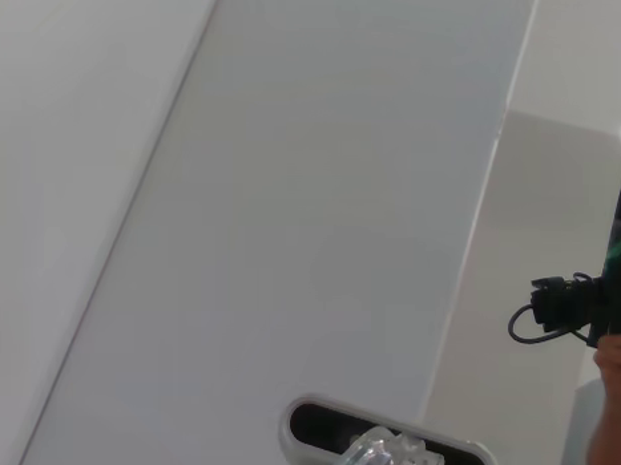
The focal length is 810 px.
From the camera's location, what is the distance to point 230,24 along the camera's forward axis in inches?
40.54

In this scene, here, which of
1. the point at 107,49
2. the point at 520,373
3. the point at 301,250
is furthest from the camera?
the point at 520,373

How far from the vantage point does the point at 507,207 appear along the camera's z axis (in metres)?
2.141

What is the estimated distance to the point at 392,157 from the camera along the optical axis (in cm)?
95.2

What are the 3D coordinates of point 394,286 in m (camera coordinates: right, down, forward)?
(0.093, 0.060, 0.904)

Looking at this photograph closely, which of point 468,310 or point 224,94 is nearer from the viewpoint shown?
point 224,94

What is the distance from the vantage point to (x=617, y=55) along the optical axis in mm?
2286

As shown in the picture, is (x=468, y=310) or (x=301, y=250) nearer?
(x=301, y=250)

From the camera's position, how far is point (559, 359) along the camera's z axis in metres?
1.980

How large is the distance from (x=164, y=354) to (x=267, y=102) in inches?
12.89

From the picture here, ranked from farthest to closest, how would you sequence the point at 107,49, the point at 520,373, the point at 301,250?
the point at 520,373, the point at 301,250, the point at 107,49

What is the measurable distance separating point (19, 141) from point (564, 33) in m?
1.962

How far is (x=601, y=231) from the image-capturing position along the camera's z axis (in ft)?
6.858

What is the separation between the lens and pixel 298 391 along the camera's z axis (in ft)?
2.866

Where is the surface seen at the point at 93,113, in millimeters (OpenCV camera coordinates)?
(-218, -120, 804)

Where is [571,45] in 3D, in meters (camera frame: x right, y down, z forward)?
(0.729, -0.526, 2.307)

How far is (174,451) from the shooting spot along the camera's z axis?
2.830ft

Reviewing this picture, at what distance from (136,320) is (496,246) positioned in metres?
1.373

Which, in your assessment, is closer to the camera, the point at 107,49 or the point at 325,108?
the point at 107,49

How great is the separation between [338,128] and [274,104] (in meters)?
0.086

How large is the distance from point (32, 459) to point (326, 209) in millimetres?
421

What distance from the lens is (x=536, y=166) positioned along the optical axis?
2.177 m

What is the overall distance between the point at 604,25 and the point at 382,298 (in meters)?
1.739
